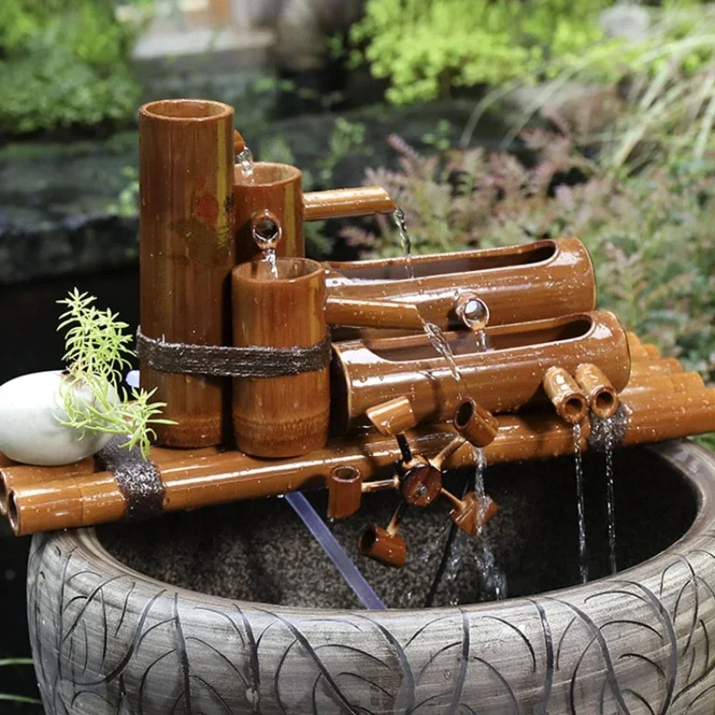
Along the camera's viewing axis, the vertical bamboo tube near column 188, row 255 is 1.3m out.
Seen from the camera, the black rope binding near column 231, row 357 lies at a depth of 1.3m.
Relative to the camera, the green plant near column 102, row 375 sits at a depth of 1.3m.
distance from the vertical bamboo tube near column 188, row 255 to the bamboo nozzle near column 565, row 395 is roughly 0.3m
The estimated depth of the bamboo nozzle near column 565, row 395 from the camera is 1.3m.
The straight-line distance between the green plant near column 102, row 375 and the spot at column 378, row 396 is 0.2m.
